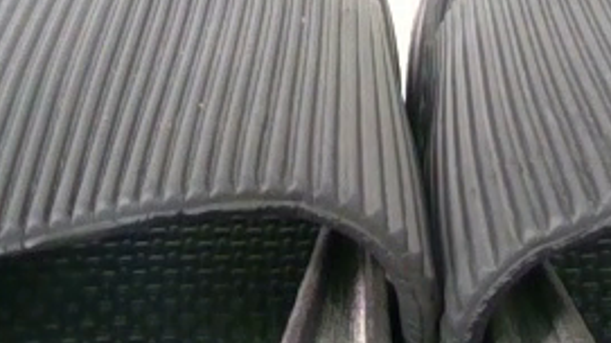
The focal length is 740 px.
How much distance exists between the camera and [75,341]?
107mm

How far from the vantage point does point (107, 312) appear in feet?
0.36

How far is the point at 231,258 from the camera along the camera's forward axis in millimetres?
116

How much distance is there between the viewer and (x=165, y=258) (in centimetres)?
11.7
